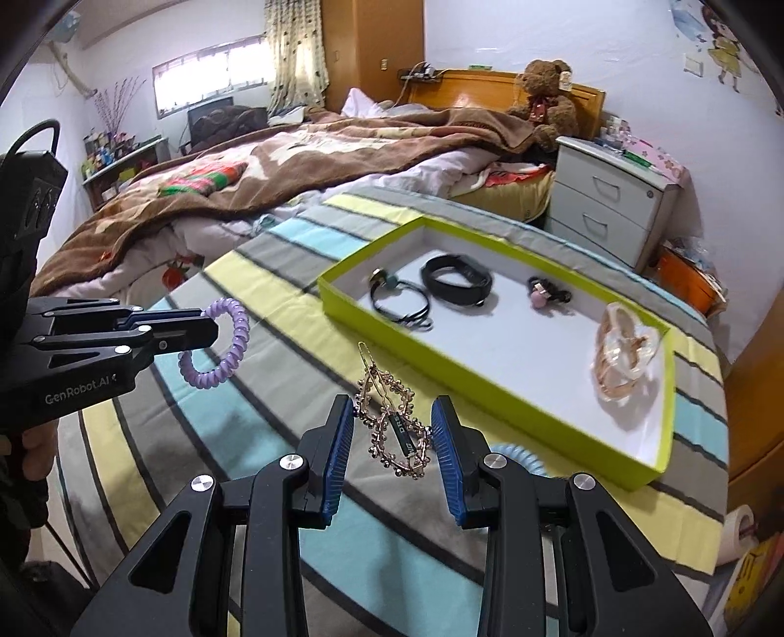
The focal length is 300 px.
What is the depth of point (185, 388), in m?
0.19
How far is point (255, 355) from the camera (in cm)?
21.5
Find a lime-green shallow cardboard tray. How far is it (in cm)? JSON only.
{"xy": [578, 445], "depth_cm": 13.7}
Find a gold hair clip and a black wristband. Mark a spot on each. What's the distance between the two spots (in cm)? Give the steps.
Gold hair clip: at (412, 434), depth ≈ 12.0 cm
Black wristband: at (475, 273), depth ≈ 25.7 cm
Offset across the image ≈ 11.4 cm
Depth offset = 25.7 - 12.0 = 13.7 cm
Total distance = √(offset across the image² + depth offset²) = √(11.4² + 13.7²) = 17.8 cm
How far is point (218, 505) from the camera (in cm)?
6.0
